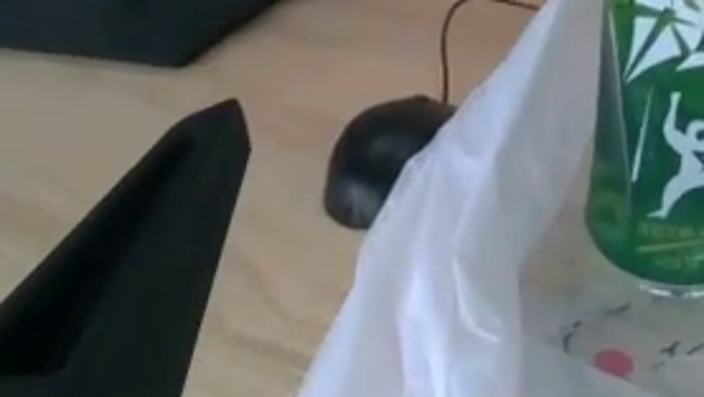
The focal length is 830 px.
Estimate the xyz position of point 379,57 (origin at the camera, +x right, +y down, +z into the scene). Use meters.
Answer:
(0.018, -0.088, 0.525)

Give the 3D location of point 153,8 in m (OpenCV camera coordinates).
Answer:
(-0.135, -0.133, 0.615)

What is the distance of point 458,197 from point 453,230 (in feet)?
0.038

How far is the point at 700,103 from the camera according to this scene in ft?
0.817

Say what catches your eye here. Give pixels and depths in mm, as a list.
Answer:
- white plastic shopping bag (466, 388): 233 mm

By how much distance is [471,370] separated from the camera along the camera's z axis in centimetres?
23.5

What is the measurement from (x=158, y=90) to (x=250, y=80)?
5.4cm

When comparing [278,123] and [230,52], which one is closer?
[278,123]

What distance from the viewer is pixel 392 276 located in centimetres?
26.1

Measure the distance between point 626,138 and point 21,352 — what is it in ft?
0.734

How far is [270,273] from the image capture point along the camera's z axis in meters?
0.367

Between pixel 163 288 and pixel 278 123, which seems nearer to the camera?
pixel 163 288

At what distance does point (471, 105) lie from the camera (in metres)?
0.283

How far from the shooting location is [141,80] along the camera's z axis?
546 millimetres

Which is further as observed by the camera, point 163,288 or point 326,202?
point 326,202

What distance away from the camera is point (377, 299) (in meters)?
0.258

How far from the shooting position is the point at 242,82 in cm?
52.1

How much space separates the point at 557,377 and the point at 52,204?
27.3cm
